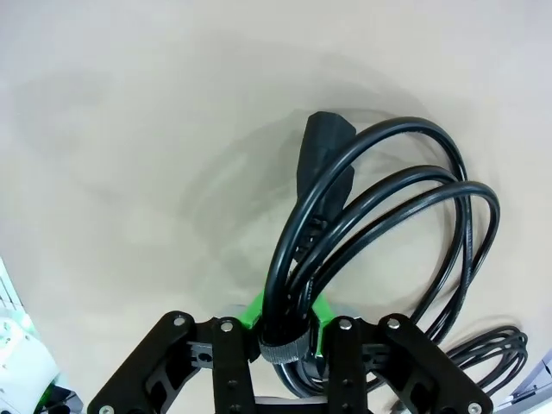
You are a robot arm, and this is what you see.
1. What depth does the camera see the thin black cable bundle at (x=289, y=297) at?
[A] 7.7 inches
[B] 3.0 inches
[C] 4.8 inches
C
